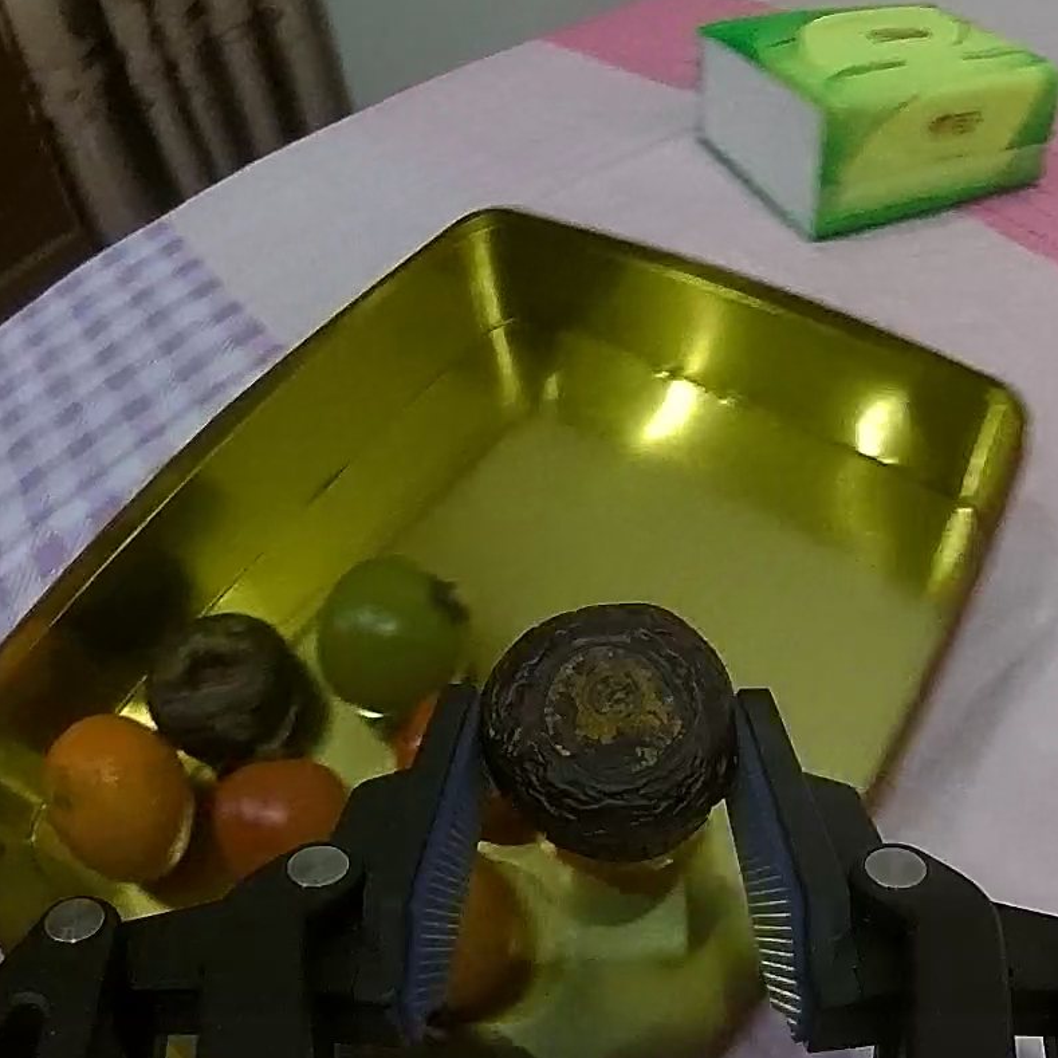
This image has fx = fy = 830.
which one is shorter in length in real life, the dark brown round fruit near (609, 728) or the green tissue box near (874, 111)? Answer in JSON.
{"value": "dark brown round fruit"}
On the screen, to get to the green tissue box near (874, 111), which vertical direction does the dark brown round fruit near (609, 728) need to take? Answer in JSON.
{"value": "up"}
What horizontal direction, left or right, takes the dark brown round fruit near (609, 728) to the green tissue box near (874, 111) in this picture? Answer in JSON.
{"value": "right"}
When the dark brown round fruit near (609, 728) is moved over to the green tissue box near (874, 111), does it end up farther from the camera or closer to it? Answer in JSON.
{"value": "farther"}
Starting from the gold metal tray near (734, 299), which way in the image do you go to reach the dark brown round fruit near (609, 728): up or down? Answer in JSON.
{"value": "down"}
